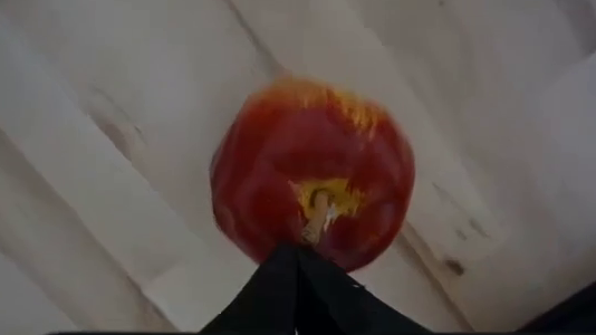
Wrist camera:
Looking down the gripper's axis, the fingertips are behind the red-yellow apple by 1.3 cm.
In the wrist camera view, aligning the jaws with the red-yellow apple takes a move of 0.6 cm to the right and 2.3 cm up.
